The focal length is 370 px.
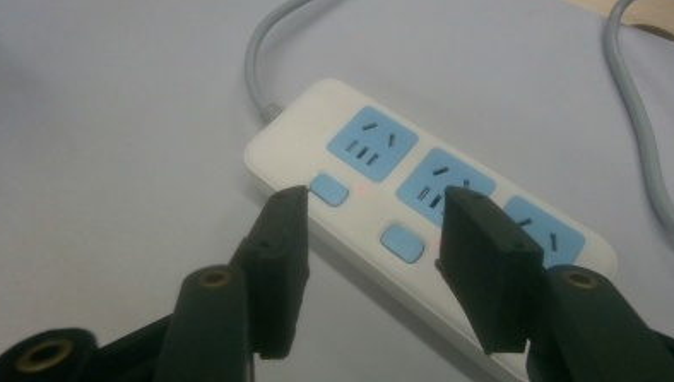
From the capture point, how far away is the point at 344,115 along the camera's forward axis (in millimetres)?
193

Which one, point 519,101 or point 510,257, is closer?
point 510,257

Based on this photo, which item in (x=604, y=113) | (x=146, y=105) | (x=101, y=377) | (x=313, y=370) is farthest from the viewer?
(x=146, y=105)

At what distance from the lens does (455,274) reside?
9.1 centimetres

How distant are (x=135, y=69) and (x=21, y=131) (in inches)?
3.20

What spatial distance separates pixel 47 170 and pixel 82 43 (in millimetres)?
110

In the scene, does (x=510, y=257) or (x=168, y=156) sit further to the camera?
(x=168, y=156)

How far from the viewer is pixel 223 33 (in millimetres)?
272

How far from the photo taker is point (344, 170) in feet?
0.58

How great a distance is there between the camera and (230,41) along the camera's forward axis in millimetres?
267

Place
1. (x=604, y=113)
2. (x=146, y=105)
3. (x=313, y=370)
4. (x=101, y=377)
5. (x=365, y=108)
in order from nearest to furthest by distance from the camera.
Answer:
(x=101, y=377) → (x=313, y=370) → (x=365, y=108) → (x=604, y=113) → (x=146, y=105)

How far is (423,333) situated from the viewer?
0.17 meters

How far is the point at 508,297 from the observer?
7.1 cm

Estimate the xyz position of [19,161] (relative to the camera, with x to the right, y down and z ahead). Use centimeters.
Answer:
(-19.7, -1.8, 23.2)

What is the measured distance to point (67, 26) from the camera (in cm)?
28.7

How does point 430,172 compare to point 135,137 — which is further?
point 135,137

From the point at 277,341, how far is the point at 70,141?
23.4 cm

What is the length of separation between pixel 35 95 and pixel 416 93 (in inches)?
10.20

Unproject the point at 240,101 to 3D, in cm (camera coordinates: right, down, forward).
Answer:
(-6.2, -5.8, 24.1)

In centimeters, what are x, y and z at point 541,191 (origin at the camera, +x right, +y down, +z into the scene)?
(11.0, 0.0, 19.8)

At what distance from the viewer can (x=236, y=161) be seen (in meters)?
0.22

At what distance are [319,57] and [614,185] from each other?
193mm

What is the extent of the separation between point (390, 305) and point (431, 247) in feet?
0.13
